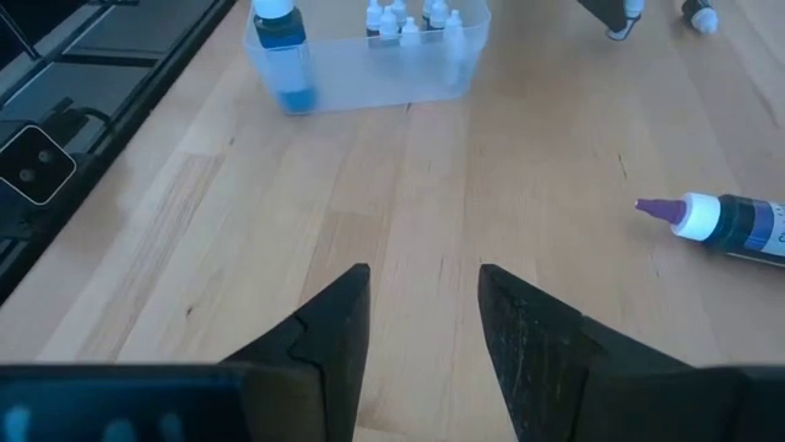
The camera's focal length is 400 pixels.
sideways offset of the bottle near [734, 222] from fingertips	Right by 7.2 in
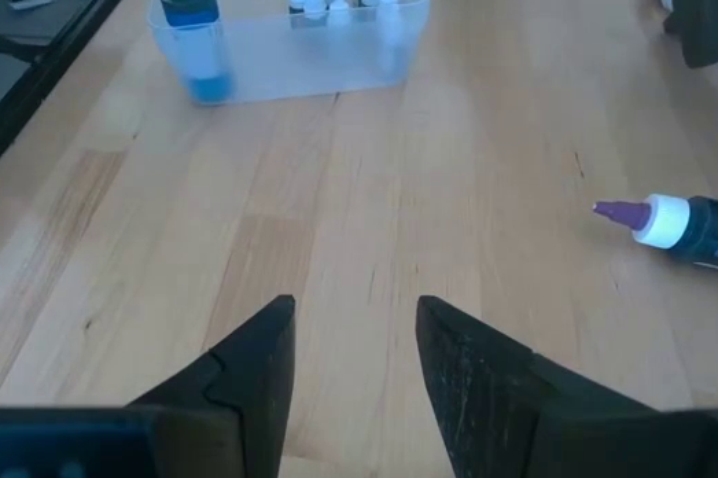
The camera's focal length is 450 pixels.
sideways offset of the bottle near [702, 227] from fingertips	Right by 7.1 in
